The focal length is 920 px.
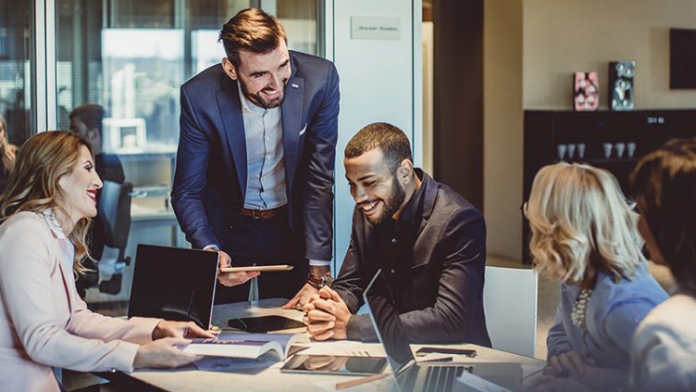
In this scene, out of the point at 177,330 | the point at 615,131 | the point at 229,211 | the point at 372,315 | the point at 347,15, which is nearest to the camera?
the point at 372,315

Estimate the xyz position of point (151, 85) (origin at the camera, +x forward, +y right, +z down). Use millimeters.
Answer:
(4973, -1062, -595)

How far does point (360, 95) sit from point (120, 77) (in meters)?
1.33

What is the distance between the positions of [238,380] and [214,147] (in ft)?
4.87

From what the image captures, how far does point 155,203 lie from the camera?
5.10 meters

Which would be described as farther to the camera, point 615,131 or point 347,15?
point 615,131

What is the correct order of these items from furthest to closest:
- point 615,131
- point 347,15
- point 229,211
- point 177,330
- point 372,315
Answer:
point 615,131 > point 347,15 > point 229,211 > point 177,330 > point 372,315

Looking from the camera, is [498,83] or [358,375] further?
[498,83]

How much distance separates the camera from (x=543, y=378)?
6.93 feet

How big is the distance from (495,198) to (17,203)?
25.3 ft

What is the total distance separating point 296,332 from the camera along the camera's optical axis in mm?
2740

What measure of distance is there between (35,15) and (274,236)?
5.45ft

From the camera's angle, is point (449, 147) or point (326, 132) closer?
point (326, 132)

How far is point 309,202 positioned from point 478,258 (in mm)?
932

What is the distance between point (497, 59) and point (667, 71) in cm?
192

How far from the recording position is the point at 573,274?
6.68 feet

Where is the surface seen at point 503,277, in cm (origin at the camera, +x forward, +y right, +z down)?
(293, 49, 26)

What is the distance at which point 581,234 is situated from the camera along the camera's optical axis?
2008 millimetres

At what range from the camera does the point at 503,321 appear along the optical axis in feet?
9.59

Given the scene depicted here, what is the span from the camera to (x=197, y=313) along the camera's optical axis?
2688 mm

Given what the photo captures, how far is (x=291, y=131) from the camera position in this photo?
351 cm

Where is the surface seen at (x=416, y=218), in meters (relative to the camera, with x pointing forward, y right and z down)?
(2.93, 0.22, 0.07)

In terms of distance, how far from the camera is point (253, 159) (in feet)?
11.6
